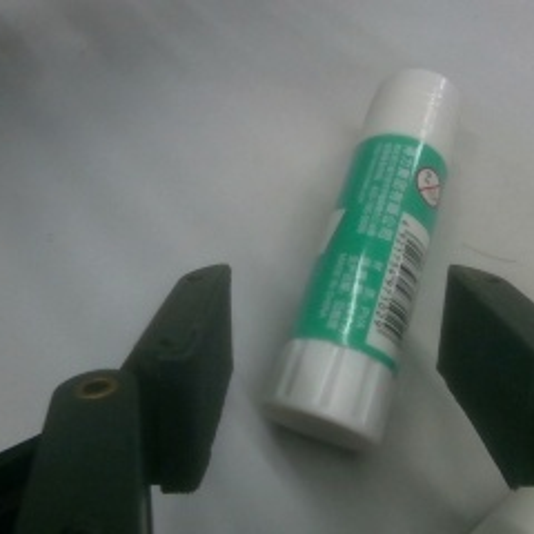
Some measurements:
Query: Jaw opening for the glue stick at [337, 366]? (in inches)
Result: 0.9in
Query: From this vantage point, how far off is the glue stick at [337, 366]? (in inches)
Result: 3.7in
